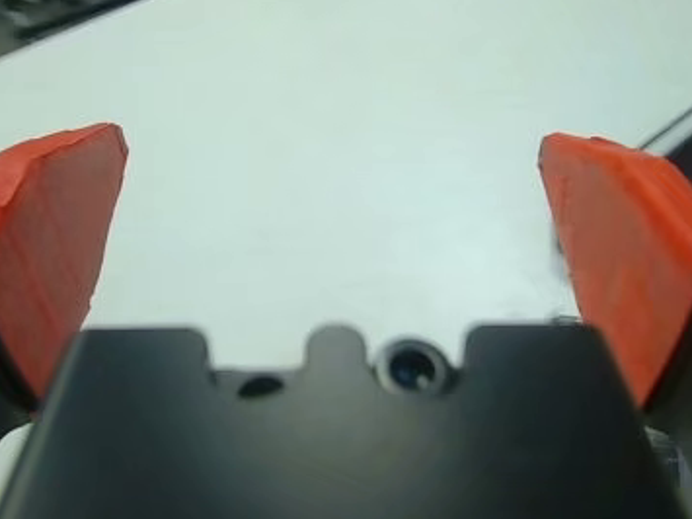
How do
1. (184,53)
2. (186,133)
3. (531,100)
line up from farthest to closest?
1. (184,53)
2. (186,133)
3. (531,100)

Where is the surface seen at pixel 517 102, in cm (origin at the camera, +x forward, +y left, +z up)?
(33.8, -10.1, 9.2)

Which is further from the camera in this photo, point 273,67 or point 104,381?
point 273,67

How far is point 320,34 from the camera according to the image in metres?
0.464

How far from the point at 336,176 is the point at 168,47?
288 mm

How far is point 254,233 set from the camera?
1.028 ft

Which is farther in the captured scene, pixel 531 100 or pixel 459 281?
pixel 531 100

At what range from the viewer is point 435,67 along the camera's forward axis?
0.389 m

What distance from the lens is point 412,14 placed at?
1.480ft

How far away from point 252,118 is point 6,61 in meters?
0.371

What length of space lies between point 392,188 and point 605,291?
0.216m

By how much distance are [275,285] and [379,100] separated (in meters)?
0.158

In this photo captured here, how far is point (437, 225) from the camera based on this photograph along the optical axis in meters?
0.285

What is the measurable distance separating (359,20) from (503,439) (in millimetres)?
467

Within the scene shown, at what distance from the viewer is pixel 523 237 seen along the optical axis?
0.268 m

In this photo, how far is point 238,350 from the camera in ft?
0.858

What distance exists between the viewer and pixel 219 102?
1.389 feet

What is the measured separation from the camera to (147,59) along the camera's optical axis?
0.513 metres

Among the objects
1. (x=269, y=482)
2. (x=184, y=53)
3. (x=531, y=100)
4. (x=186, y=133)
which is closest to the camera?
(x=269, y=482)

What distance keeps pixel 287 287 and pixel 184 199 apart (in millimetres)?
110

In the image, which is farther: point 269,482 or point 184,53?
point 184,53

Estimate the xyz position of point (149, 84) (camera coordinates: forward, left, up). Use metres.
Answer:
(0.471, 0.164, 0.145)

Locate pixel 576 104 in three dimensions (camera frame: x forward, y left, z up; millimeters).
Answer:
(326, -130, 87)
